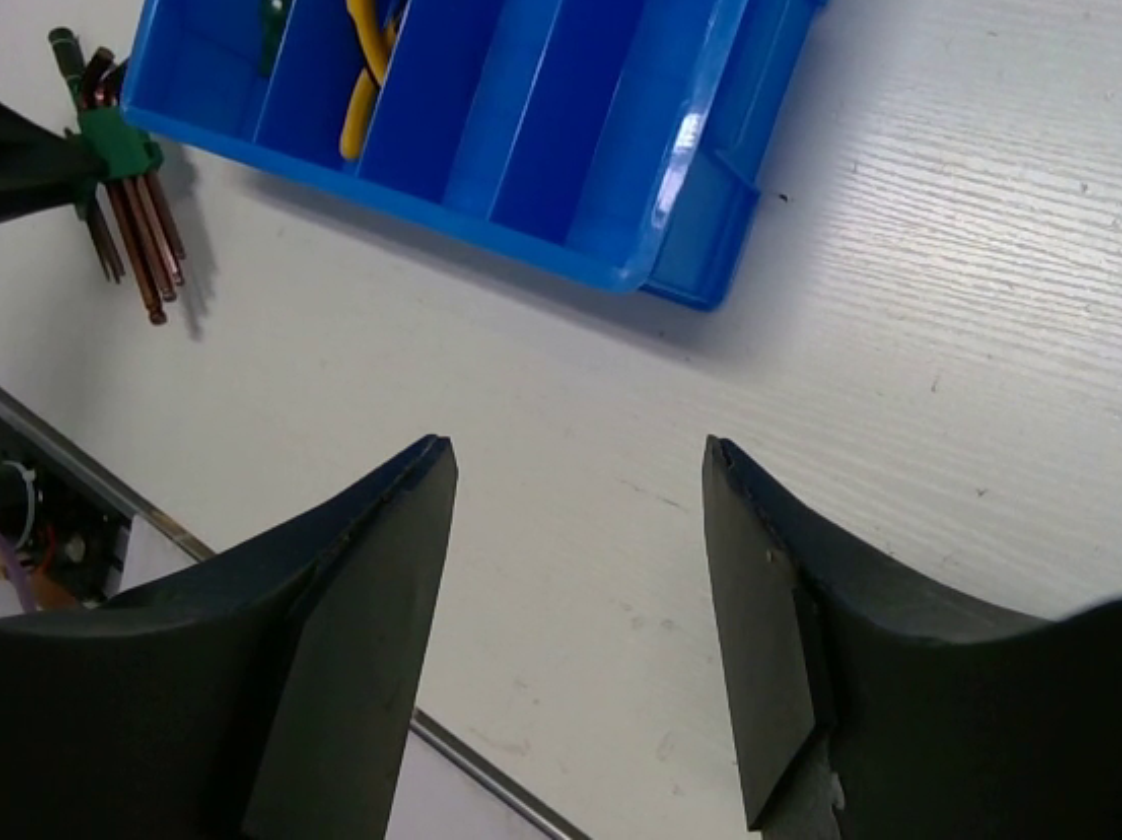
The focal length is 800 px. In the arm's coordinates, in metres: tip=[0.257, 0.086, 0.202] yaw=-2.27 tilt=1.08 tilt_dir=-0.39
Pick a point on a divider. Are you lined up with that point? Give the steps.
Divider: pixel (567, 128)
Spot straight below the gripper: (830, 455)
Offset right in the image ≈ -0.105 m
Offset up in the image ≈ 0.142 m
Image right, in the arm's axes = (cos(yaw), sin(yaw)) = (cos(-2.27), sin(-2.27)) = (-0.644, -0.765)
Image up, in the arm's axes = (-sin(yaw), cos(yaw)) = (0.765, -0.644)
Move = offset right × image right + offset up × image up = -0.105 × (-0.644, -0.765) + 0.142 × (0.765, -0.644) = (0.176, -0.011) m
Target = tip + move = (0.257, 0.086) + (0.176, -0.011) = (0.433, 0.075) m
Length of the move = √(0.176² + (-0.011)²) = 0.176 m
Lined up (within 0.02 m)? 0.176 ≥ 0.02, so no
